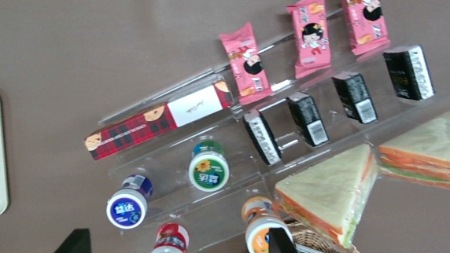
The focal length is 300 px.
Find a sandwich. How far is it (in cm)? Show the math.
Pixel: (326, 195)
Endpoints: (319, 162), (352, 235)
Size in pixels = √((352 − 319)² + (235 − 162)²) = 80 px
True size ≈ 10.2 cm
Distance from the camera = focal length × true size ÷ size in pixels = 300 × 10.2 ÷ 80 = 38.2 cm
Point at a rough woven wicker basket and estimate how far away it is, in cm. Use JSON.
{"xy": [304, 236], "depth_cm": 58.1}
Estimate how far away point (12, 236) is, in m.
0.629
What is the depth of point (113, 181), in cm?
60.0
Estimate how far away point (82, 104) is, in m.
0.571
